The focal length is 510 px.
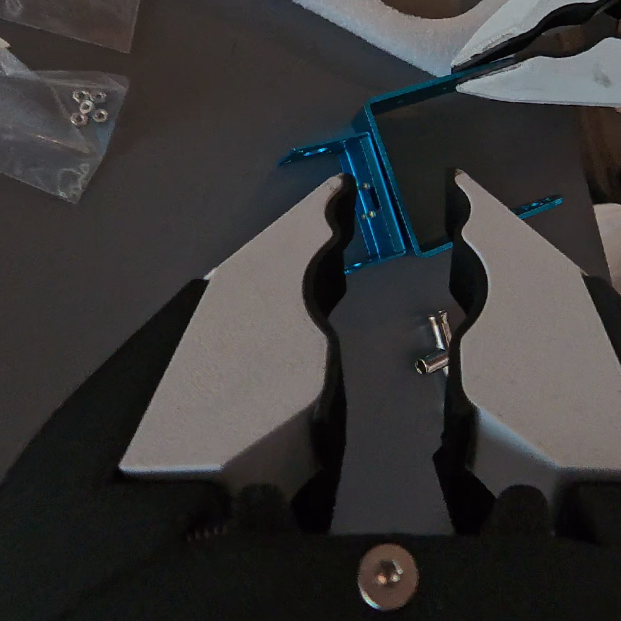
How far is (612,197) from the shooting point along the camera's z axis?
1.563 m

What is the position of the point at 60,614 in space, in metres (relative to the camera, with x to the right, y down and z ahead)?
(-0.023, 0.029, 0.063)

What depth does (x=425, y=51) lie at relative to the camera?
0.176m

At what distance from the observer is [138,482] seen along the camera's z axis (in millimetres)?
72

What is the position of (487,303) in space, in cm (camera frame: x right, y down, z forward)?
(3.1, -0.2, 8.5)

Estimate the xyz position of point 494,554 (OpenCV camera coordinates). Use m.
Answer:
(0.019, 0.024, 0.054)

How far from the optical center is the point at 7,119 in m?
0.146

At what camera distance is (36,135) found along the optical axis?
0.500 ft

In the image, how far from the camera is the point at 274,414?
2.98 inches

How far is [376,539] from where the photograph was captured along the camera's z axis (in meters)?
0.058

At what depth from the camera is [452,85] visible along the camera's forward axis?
0.164m

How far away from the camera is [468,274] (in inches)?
3.84
